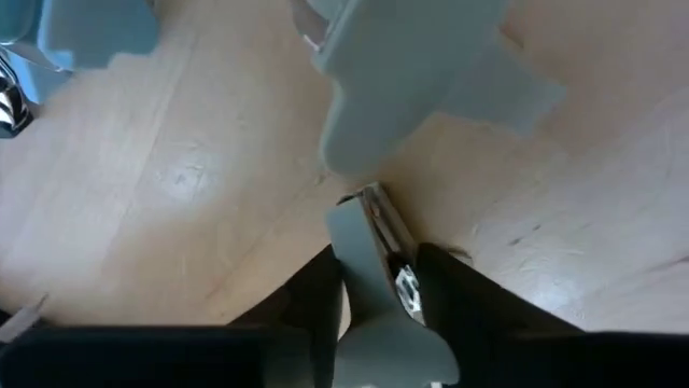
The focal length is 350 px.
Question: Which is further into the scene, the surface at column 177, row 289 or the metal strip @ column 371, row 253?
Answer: the surface at column 177, row 289

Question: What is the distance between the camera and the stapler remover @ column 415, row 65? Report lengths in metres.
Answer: 0.065 metres

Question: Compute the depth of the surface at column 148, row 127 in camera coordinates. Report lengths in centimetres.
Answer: 10.9 centimetres

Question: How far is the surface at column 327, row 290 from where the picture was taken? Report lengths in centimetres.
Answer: 7.4 centimetres

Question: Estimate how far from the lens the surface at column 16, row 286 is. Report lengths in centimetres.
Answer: 18.2 centimetres

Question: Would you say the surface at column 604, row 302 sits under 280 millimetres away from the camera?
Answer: yes

